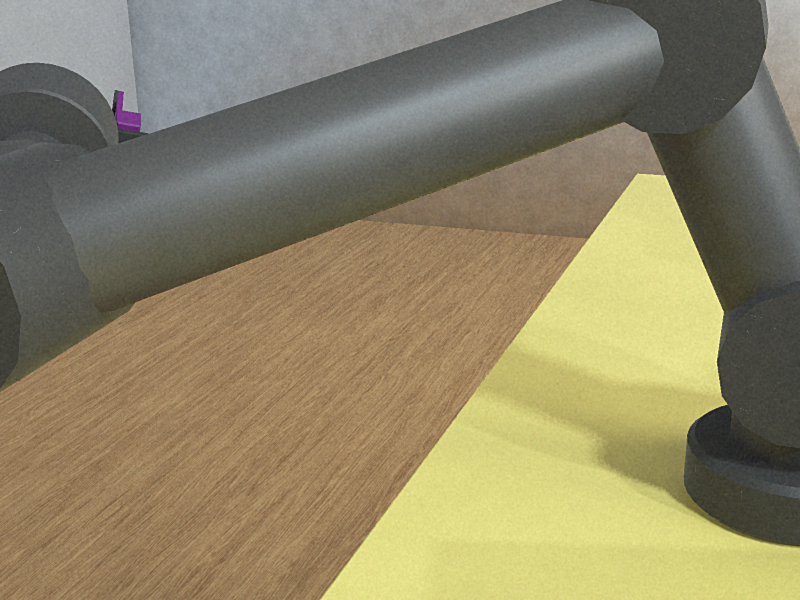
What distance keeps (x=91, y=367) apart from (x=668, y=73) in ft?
8.61

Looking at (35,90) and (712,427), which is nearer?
(35,90)

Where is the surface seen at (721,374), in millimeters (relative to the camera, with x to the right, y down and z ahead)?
(166, 39, 554)

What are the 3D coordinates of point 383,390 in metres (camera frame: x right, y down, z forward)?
(-0.043, 0.234, 2.761)

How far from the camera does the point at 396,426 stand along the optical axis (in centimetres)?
256.9

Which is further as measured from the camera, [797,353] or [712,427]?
[712,427]

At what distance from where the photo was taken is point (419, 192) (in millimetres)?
493

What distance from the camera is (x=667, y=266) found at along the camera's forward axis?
1.00 metres

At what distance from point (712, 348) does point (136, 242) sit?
52.0 centimetres

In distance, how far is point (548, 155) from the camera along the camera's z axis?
3925mm

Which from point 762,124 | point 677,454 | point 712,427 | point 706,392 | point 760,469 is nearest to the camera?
point 762,124

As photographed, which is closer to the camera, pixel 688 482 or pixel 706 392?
pixel 688 482

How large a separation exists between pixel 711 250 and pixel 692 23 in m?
0.12

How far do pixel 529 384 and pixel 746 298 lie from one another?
0.23 meters

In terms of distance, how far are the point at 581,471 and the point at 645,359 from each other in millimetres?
183

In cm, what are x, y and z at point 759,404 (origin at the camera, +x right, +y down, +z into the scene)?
(18.6, 5.4, 55.2)

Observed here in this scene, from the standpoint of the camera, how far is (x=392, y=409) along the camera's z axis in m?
2.66

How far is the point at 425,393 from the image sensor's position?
2740 millimetres

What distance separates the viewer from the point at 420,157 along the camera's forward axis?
47.6cm

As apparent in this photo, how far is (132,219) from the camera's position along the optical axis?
434 millimetres

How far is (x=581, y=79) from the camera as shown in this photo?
0.50 metres

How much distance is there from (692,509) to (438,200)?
356.1cm

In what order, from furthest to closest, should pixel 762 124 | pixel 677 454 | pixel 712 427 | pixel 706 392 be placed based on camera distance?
pixel 706 392, pixel 677 454, pixel 712 427, pixel 762 124
